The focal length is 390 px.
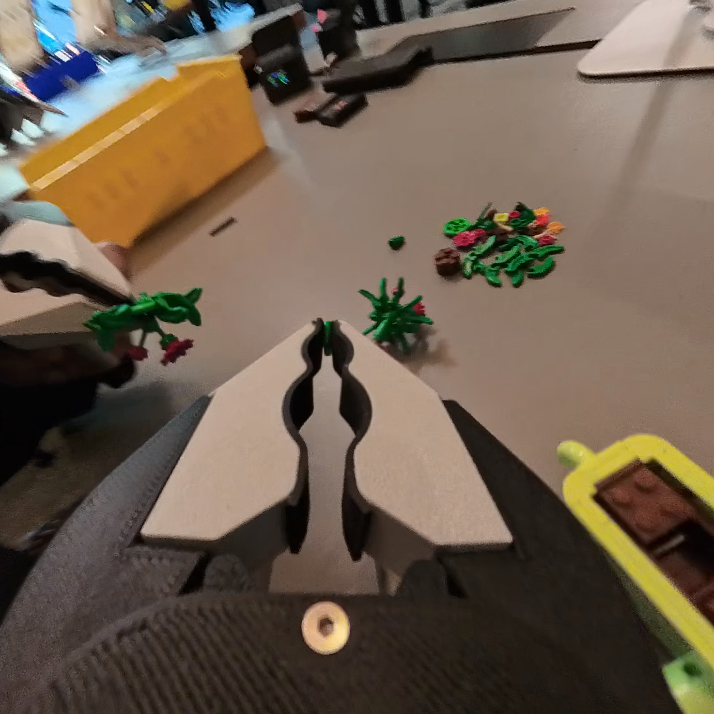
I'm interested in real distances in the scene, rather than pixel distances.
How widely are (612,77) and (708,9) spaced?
0.341 ft

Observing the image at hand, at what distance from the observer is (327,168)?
1.392 ft

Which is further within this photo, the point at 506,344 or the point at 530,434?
the point at 506,344

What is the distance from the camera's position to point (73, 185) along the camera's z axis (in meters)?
0.392

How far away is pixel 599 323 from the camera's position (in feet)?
0.689

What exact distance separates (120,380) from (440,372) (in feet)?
0.732

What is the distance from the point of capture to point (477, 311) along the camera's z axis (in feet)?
0.783

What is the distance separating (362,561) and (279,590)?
0.131 ft

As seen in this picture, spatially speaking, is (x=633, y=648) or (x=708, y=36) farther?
(x=708, y=36)

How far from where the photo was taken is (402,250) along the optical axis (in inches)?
11.67

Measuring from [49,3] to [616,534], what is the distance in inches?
253.64

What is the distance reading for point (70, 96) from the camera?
1.302 m

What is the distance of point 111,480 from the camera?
7.0 cm

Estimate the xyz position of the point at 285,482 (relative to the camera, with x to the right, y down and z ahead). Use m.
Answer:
(-0.014, 0.024, 0.073)

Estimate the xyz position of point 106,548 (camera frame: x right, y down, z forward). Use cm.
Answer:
(-4.0, 3.1, 6.0)

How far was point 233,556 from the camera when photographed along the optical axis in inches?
2.49

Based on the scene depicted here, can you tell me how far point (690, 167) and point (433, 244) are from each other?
15.8 cm

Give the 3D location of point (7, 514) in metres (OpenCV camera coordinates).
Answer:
(-0.248, 0.112, 0.257)

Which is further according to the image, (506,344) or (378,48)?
(378,48)

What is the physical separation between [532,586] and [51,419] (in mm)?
328

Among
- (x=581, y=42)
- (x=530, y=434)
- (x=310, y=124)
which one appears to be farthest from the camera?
(x=310, y=124)

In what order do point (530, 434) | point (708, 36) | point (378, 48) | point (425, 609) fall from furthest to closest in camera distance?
point (378, 48) → point (708, 36) → point (530, 434) → point (425, 609)

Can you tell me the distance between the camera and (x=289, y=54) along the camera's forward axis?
0.591m
